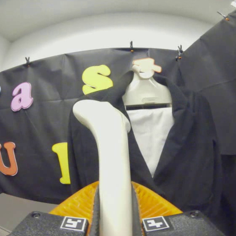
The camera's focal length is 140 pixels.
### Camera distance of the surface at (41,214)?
5.1 centimeters

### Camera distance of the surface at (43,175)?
31.4 centimeters

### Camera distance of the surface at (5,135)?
32.2 centimeters

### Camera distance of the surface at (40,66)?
38.8 centimeters

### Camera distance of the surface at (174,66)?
39.5 centimeters

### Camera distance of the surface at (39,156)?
31.5 centimeters

